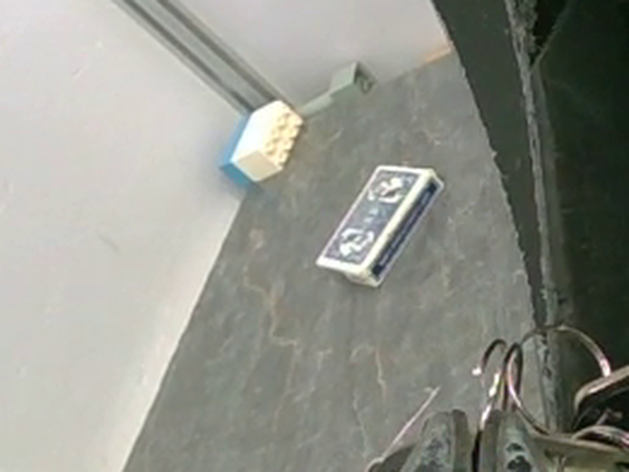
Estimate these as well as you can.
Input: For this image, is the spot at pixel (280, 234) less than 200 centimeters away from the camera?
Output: yes
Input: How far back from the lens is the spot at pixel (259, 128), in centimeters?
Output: 99.0 centimeters
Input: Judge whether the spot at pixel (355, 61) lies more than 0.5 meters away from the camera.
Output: yes
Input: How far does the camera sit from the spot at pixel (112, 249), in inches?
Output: 36.4 inches
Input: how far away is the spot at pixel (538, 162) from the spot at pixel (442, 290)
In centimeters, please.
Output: 50.8 centimeters
